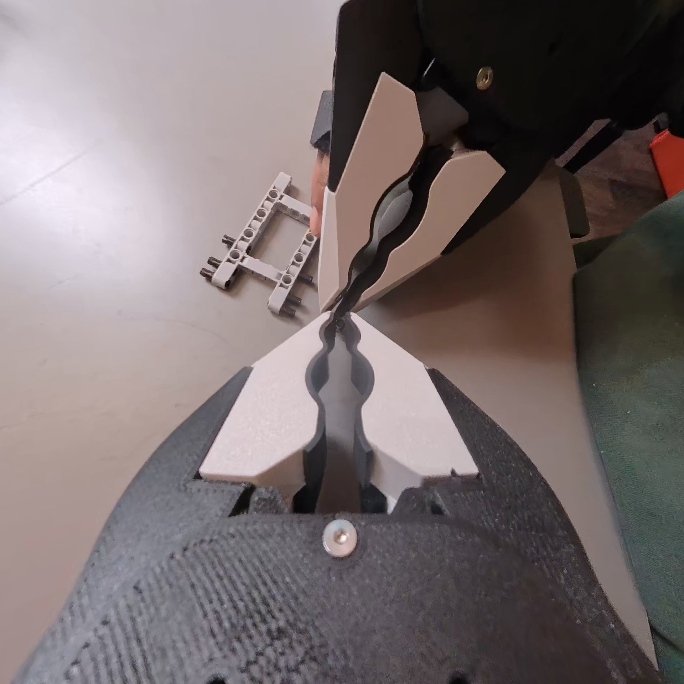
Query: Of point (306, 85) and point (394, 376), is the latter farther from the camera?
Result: Nope.
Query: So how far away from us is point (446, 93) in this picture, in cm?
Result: 10.6 centimeters.
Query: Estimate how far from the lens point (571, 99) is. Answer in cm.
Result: 10.3 centimeters.
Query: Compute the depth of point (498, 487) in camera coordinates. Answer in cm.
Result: 6.2 centimeters.
